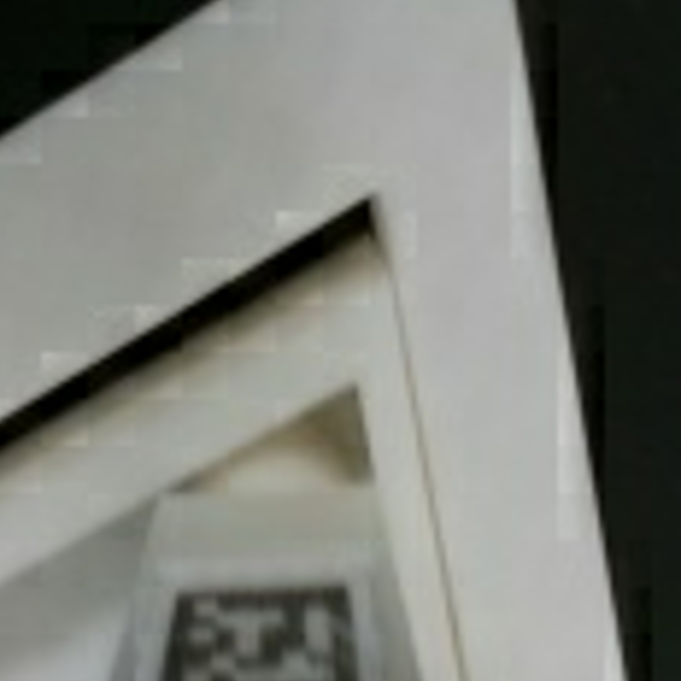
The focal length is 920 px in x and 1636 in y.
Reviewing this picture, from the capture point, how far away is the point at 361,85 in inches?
4.70

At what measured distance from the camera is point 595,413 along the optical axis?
6.07 inches

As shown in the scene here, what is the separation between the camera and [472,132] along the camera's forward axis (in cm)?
12.1

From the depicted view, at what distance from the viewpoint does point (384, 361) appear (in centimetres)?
12.2

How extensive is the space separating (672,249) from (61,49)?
0.320 feet

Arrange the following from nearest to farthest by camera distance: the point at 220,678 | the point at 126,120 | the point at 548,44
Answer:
1. the point at 220,678
2. the point at 126,120
3. the point at 548,44

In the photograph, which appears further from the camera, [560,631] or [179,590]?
[560,631]

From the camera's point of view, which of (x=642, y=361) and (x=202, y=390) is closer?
(x=202, y=390)

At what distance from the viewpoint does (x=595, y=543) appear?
0.413 ft

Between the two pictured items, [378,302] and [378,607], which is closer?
[378,607]

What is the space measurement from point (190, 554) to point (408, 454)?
3.0 centimetres

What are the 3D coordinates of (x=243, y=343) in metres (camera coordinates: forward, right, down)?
(0.123, -0.013, 0.000)

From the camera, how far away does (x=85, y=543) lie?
0.148 meters

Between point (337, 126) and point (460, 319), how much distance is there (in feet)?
0.070

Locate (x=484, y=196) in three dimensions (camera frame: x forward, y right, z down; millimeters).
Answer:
(122, 18, -10)

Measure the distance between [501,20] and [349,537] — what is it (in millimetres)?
41

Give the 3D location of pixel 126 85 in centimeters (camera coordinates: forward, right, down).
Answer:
(11.8, -2.8, -1.9)

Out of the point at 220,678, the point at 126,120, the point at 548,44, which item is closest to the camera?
the point at 220,678

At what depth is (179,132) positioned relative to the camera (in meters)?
0.118

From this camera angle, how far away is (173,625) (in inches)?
3.76

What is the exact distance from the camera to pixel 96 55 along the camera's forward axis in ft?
0.476

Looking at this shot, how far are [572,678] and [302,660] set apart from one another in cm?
5.1
